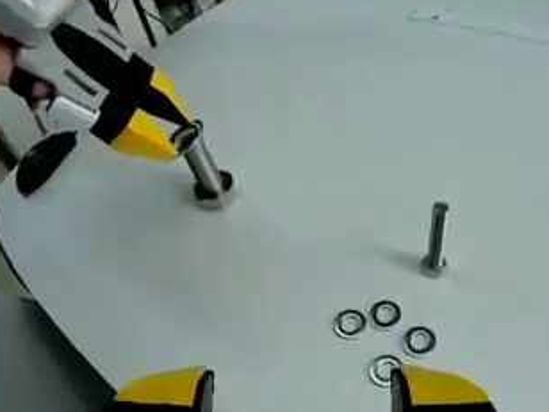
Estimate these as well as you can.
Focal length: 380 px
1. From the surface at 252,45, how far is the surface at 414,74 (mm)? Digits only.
262
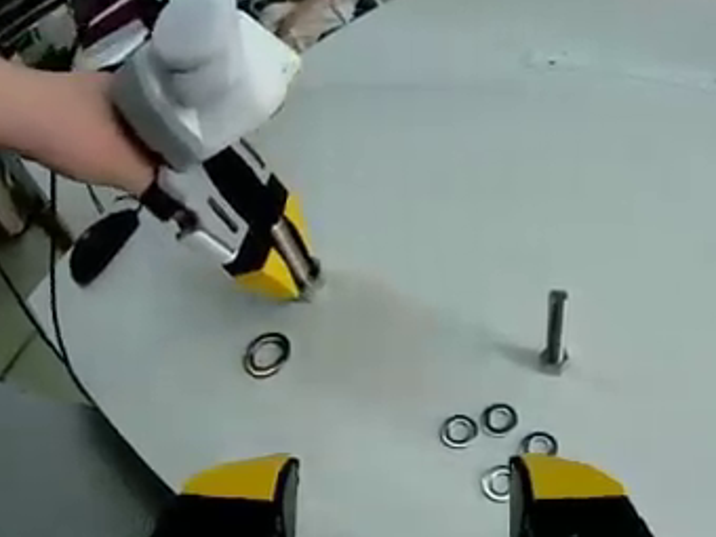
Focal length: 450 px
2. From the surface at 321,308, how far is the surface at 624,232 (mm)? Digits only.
225
